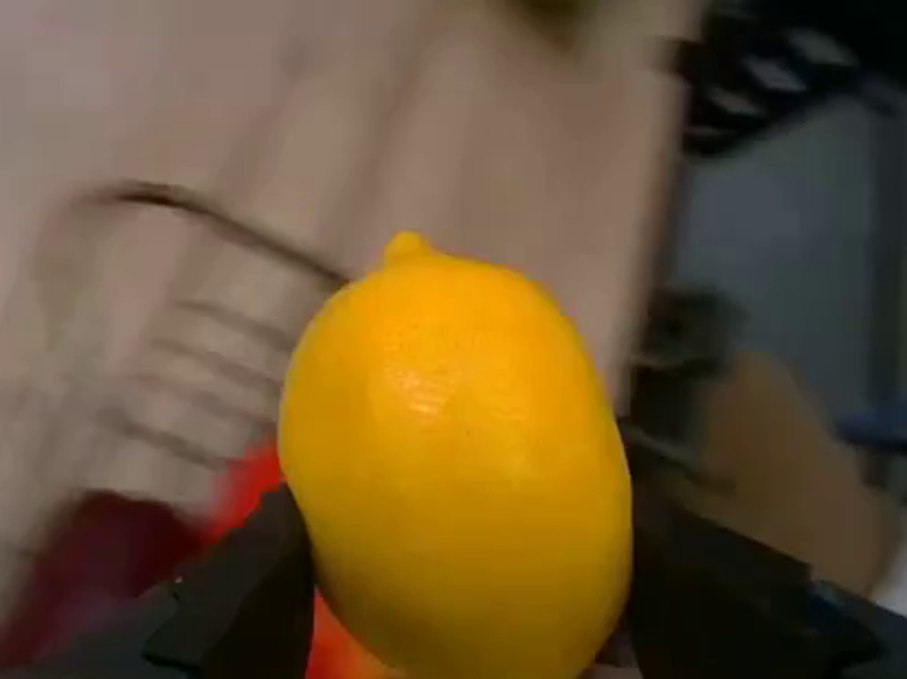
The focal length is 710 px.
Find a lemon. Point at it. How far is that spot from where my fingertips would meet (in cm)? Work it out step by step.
Where the fingertips would meet: at (455, 527), depth ≈ 11.0 cm
Lemon: at (455, 473), depth ≈ 8.2 cm
Ahead = object depth − fingertip depth = 8.2 − 11.0 = -2.8 cm
Right of the fingertips ≈ -0.3 cm
Down from the fingertips ≈ -1.1 cm
Straight-line distance = √(ahead² + right² + down²) = √((-2.8)² + (-0.3)² + (-1.1)²) = 3.0 cm
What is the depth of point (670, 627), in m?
0.083
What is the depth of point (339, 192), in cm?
32.6
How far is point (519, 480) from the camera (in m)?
0.081
